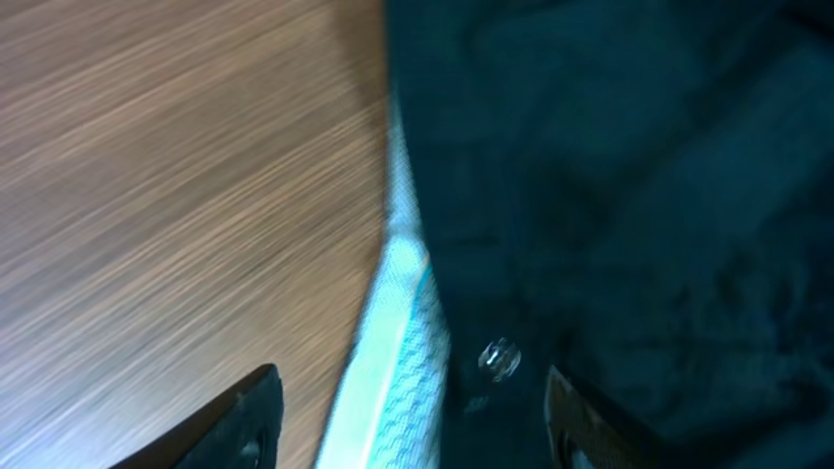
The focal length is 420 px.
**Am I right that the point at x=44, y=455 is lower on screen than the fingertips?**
Yes.

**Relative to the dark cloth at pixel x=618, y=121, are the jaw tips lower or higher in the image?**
The jaw tips are lower in the image.

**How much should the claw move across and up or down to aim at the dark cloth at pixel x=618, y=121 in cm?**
11 centimetres right and 3 centimetres up, roughly.

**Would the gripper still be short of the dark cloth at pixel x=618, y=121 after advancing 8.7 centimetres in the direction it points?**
Yes

